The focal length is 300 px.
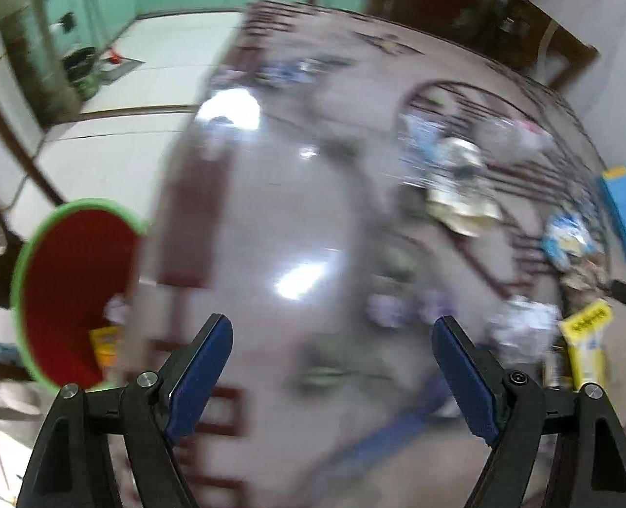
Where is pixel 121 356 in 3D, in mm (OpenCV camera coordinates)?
(-149, 82, 188)

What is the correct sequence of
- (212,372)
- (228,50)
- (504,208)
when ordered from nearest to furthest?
(212,372), (504,208), (228,50)

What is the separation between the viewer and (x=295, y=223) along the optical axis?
24.9 centimetres

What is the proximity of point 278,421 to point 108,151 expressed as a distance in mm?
1425

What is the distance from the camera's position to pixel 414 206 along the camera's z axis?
27.8 centimetres

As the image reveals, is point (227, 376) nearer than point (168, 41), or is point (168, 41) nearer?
point (227, 376)

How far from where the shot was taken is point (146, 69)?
1.355m

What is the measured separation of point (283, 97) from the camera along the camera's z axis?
0.313 m

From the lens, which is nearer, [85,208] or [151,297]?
[151,297]

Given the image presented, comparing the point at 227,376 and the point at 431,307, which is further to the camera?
the point at 431,307

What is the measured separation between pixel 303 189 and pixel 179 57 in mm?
1845

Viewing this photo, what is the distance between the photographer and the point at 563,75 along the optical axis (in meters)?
0.517

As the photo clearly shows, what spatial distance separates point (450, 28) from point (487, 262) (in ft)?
3.608

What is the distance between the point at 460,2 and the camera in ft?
2.260

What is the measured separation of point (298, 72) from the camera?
340 mm

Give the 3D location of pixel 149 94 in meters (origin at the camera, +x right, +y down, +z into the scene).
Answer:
(-0.901, -0.840, 1.271)

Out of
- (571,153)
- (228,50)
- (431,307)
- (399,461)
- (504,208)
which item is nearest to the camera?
(399,461)

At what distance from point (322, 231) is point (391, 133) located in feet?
0.524

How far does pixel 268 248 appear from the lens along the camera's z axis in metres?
0.236

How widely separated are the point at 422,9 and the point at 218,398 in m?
1.226

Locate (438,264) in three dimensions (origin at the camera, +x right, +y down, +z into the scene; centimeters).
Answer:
(11.4, 1.1, 25.5)

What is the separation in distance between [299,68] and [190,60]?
1601 millimetres

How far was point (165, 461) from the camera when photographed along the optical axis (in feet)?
0.155
